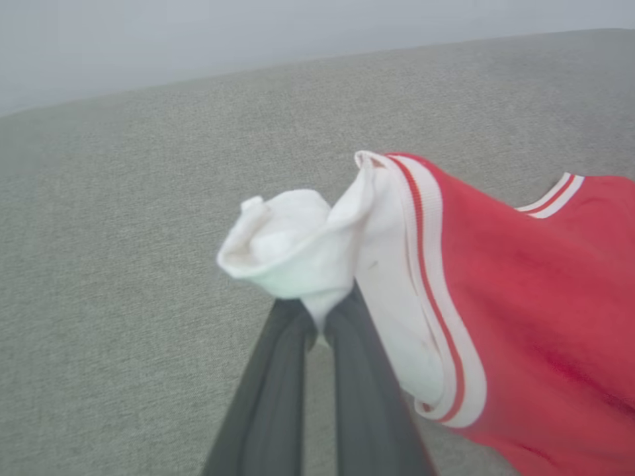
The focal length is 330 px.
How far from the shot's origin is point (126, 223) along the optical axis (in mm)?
245

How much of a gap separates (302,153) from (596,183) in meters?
0.243

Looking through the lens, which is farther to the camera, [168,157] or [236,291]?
[168,157]

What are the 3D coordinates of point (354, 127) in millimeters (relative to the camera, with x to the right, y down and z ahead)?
(34, -102, 294)

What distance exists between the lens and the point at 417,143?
0.281 meters

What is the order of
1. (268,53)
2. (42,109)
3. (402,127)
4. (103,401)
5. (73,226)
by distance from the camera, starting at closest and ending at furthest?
1. (103,401)
2. (73,226)
3. (402,127)
4. (42,109)
5. (268,53)

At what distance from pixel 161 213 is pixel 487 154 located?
0.893ft

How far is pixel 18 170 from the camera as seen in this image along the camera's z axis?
0.934ft

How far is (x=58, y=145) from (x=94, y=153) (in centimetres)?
4.5

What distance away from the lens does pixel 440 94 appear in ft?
1.052

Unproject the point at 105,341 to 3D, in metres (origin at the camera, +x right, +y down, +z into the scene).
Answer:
(-0.128, 0.063, 0.202)

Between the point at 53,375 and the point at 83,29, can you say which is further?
the point at 83,29

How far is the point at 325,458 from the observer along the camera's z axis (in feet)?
0.563

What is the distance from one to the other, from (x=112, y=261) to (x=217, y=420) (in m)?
0.130

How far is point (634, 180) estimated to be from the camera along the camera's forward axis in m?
0.256

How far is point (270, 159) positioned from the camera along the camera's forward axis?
27.4 cm

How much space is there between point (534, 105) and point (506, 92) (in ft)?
0.100

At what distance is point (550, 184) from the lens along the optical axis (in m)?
0.254

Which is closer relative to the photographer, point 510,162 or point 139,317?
point 139,317

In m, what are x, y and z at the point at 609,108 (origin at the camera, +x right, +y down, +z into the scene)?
(0.307, -0.136, 0.310)

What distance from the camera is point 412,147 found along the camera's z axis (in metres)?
0.277

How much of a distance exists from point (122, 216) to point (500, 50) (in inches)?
17.72

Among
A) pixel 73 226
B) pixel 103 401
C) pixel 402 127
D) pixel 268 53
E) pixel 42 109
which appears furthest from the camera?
pixel 268 53
